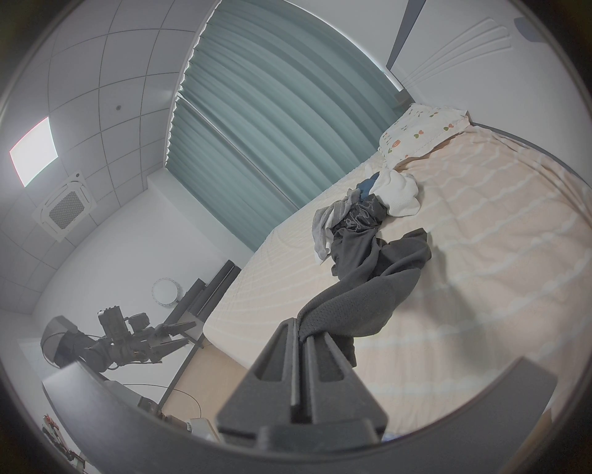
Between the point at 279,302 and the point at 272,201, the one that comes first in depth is the point at 279,302.
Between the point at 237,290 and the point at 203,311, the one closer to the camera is the point at 237,290.
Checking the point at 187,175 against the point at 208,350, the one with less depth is the point at 208,350.
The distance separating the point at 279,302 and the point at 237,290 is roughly 0.75 metres.
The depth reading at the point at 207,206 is 2.95 metres.
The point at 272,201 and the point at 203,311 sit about 2.17 metres from each other.
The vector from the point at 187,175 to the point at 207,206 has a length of 0.72 metres.
